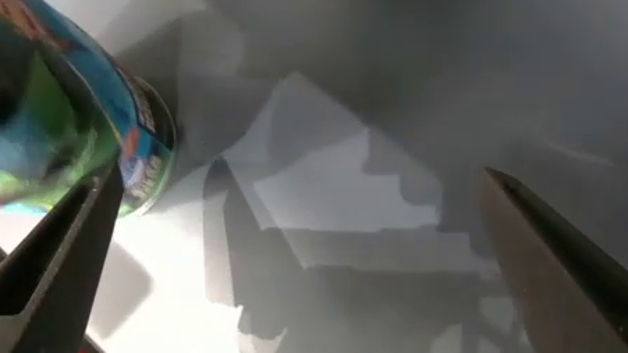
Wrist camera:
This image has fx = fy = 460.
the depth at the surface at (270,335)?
around 7.2 inches
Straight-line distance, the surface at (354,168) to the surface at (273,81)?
around 2.2 inches
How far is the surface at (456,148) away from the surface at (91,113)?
around 5.8 inches
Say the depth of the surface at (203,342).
around 7.2 inches
